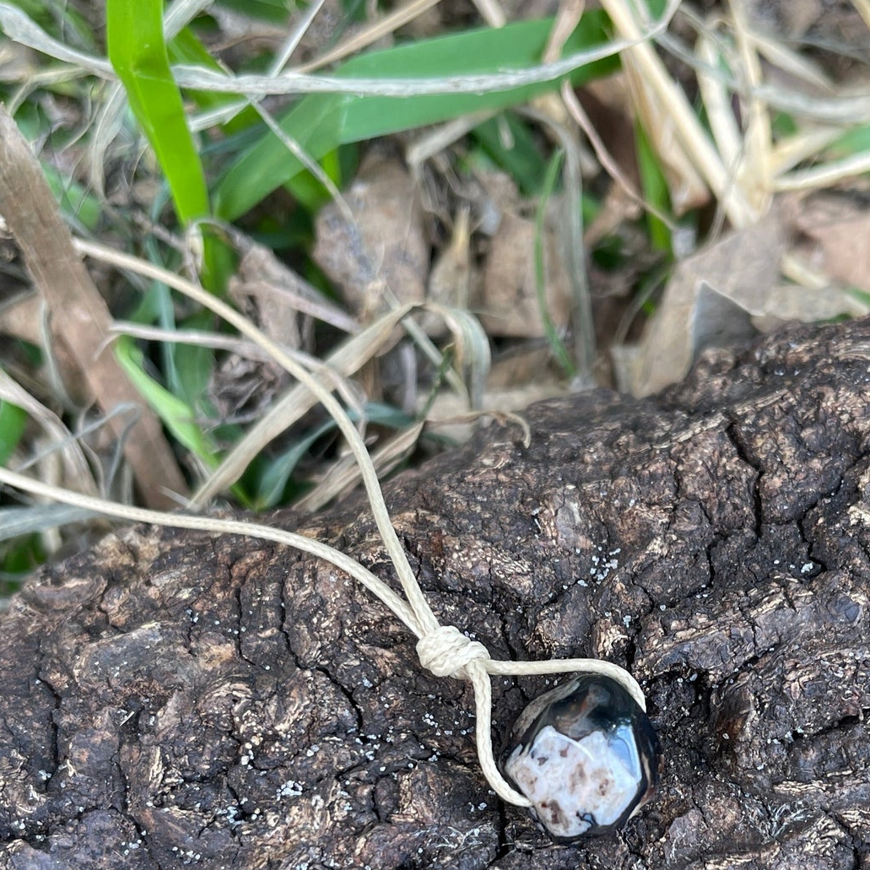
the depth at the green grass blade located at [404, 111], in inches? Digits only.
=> 7
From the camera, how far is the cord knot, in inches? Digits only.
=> 5
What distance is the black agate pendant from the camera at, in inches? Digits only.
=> 5
